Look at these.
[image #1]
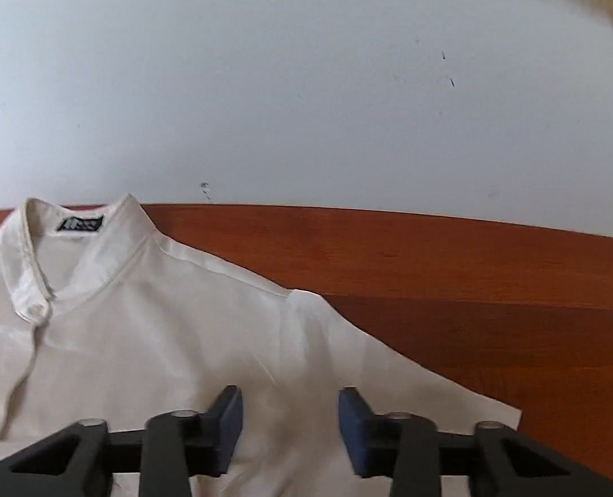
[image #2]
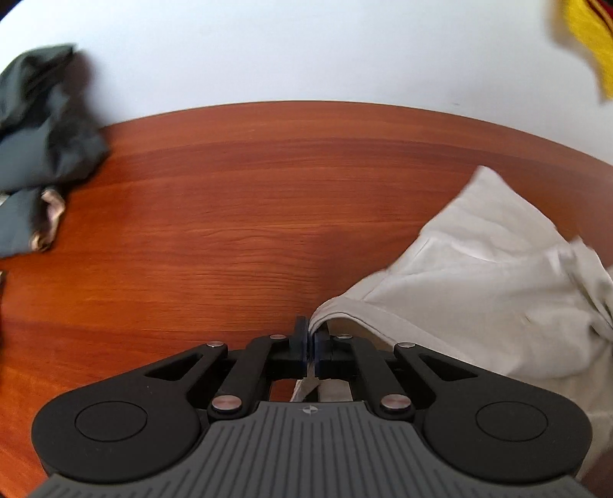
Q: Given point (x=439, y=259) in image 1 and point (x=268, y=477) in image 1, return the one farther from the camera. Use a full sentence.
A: Between point (x=439, y=259) in image 1 and point (x=268, y=477) in image 1, the object deeper in the scene is point (x=439, y=259) in image 1.
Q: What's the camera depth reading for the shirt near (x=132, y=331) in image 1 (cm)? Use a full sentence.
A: Looking through the camera, the shirt near (x=132, y=331) in image 1 is about 27.4 cm away.
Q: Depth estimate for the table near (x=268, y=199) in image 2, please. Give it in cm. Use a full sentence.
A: The z-distance from the camera to the table near (x=268, y=199) in image 2 is 29.1 cm.
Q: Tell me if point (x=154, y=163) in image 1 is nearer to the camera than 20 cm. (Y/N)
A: N
